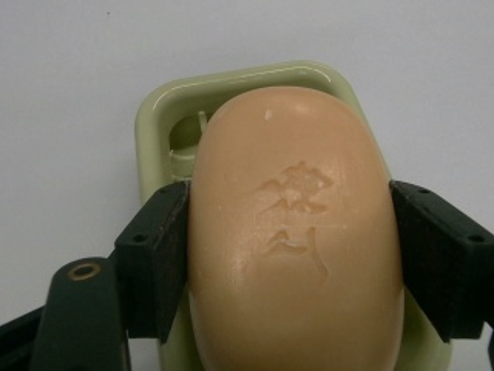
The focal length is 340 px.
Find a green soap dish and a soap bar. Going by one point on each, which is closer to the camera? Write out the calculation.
Green soap dish: pixel (178, 107), depth ~ 13.2 cm
Soap bar: pixel (297, 294), depth ~ 7.2 cm
Comparison: 7.2 < 13.2
Closer to the camera: soap bar
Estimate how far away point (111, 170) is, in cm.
15.1
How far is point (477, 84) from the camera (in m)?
0.174
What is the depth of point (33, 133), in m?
0.158
